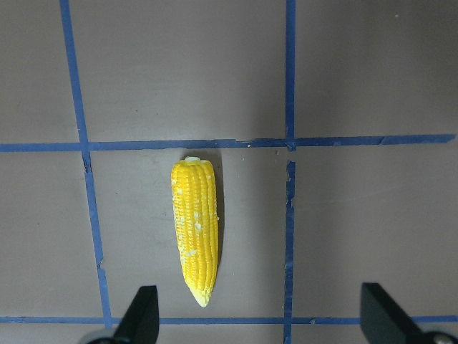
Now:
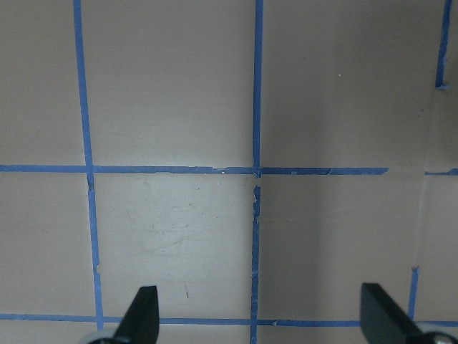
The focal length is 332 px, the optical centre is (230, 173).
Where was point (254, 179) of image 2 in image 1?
[287, 153]
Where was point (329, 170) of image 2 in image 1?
[382, 139]
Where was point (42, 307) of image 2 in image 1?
[41, 309]
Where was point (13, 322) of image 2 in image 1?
[9, 325]
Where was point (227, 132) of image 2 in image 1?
[254, 94]
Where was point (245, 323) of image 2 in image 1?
[277, 322]
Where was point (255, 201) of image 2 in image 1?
[289, 179]
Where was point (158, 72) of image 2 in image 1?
[164, 18]
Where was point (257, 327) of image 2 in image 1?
[292, 326]
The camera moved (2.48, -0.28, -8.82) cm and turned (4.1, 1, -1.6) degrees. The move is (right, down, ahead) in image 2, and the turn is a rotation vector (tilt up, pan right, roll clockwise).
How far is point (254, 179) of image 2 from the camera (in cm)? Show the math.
In image 1: (287, 153)
Lens distortion: small
Corrected for the turn = (287, 153) rotated by (-4.1, -1, 1.6) degrees = (281, 178)
Parallax in x = 281 − 254 = 27 px
Pixels from centre = 281 − 230 = 51 px
Depth = (focal length × move right − pixels from centre × move ahead) / parallax = (332 × 2.48 − 51 × (-8.82)) / 27 = (823.36 − (-449.82)) / 27 = 1273.18 / 27 = 47.2 cm
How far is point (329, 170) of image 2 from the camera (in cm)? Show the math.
In image 1: (382, 139)
Lens distortion: small
Corrected for the turn = (382, 139) rotated by (-4.1, -1, 1.6) degrees = (375, 167)
Parallax in x = 375 − 329 = 46 px
Pixels from centre = 375 − 230 = 145 px
Depth = (focal length × move right − pixels from centre × move ahead) / parallax = (332 × 2.48 − 145 × (-8.82)) / 46 = (823.36 − (-1278.9)) / 46 = 2102.26 / 46 = 45.7 cm
